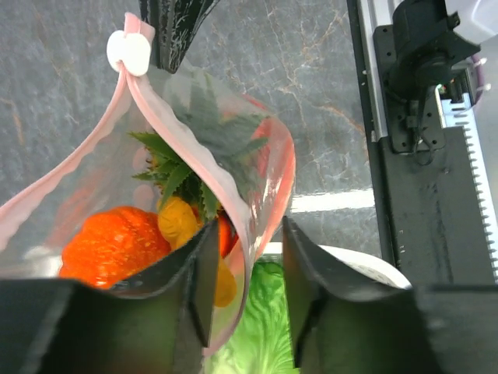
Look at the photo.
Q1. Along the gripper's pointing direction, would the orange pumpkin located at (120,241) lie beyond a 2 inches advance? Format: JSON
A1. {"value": false}

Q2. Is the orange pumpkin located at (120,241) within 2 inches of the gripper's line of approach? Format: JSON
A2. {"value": false}

